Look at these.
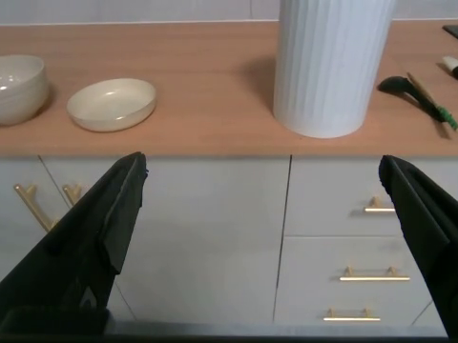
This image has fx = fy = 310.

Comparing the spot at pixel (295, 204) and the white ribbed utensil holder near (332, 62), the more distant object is the spot at pixel (295, 204).
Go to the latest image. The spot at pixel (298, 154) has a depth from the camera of 43.6 centimetres.
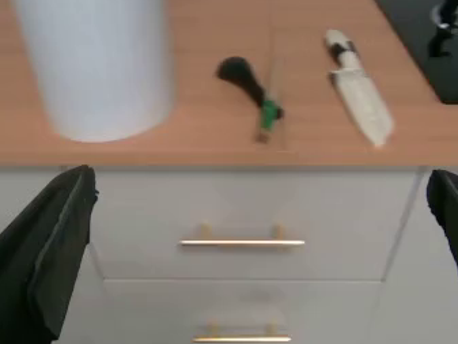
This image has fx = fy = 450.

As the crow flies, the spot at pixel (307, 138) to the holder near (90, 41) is 23.0 centimetres.
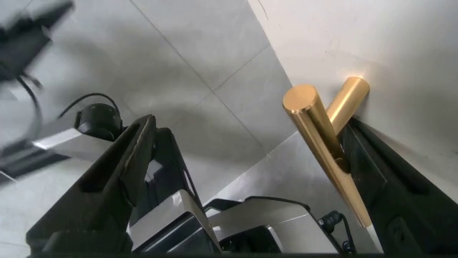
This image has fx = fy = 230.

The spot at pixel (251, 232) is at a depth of 72.4 centimetres.
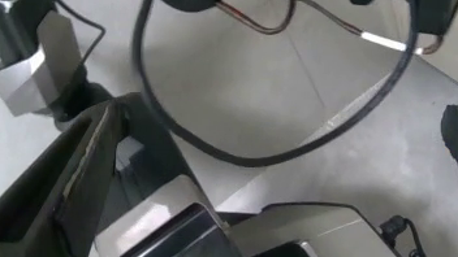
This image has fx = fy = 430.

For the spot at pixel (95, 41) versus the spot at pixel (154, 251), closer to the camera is the spot at pixel (154, 251).
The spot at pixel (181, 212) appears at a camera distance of 64.1 centimetres.
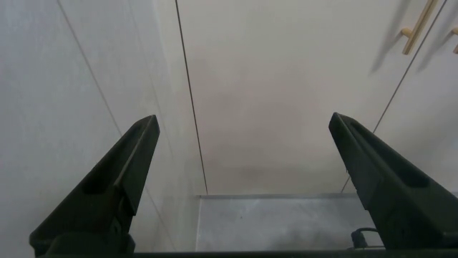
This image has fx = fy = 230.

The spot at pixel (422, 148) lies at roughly 54.8 centimetres from the camera.
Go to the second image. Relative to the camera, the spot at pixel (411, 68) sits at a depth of 57.4 centimetres.
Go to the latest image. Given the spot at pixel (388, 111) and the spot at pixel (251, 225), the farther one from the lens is the spot at pixel (251, 225).
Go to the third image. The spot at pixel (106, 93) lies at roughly 73.6 centimetres from the camera.
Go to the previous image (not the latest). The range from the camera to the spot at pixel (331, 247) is 82.0 centimetres.
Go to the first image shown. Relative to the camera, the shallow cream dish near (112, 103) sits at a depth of 52.3 centimetres.
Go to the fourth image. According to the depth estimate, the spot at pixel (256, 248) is 84.6 centimetres from the camera.
